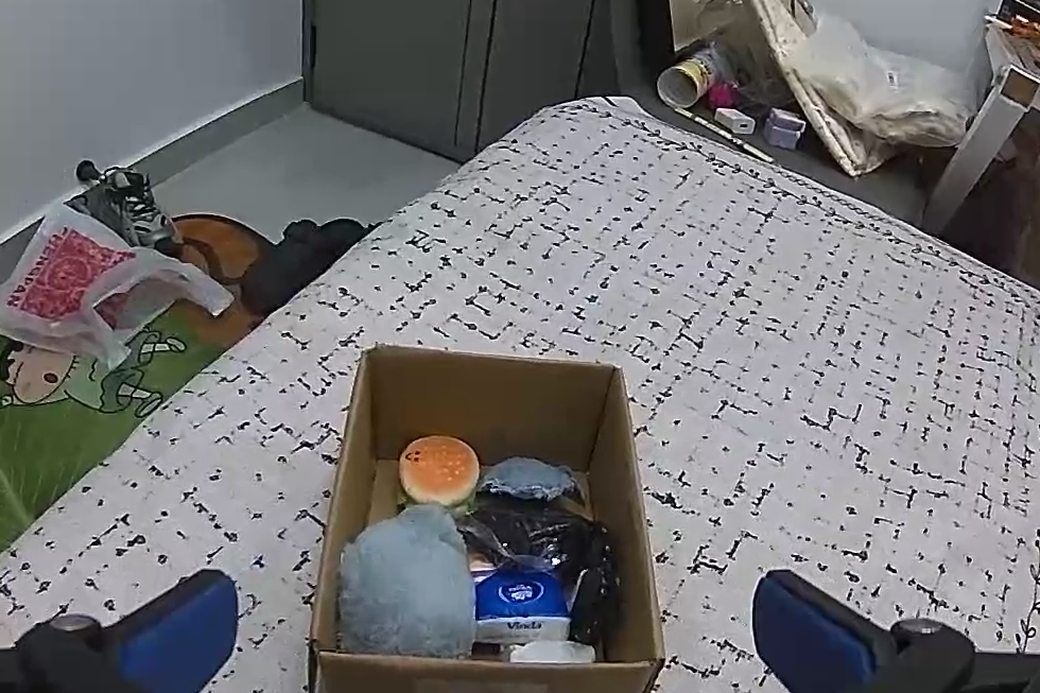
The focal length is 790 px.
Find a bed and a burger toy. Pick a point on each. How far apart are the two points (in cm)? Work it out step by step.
Bed: pixel (825, 340), depth ≈ 65.6 cm
Burger toy: pixel (439, 469), depth ≈ 47.7 cm
Gap across the image ≈ 33.6 cm
Depth gap = 65.6 - 47.7 = 17.9 cm
Straight-line distance = sqrt(gap across the image^2 + depth gap^2) = sqrt(33.6^2 + 17.9^2) = 38.1 cm
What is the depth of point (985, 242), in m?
1.056
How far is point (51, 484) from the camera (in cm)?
98.5
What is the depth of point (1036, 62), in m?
0.729
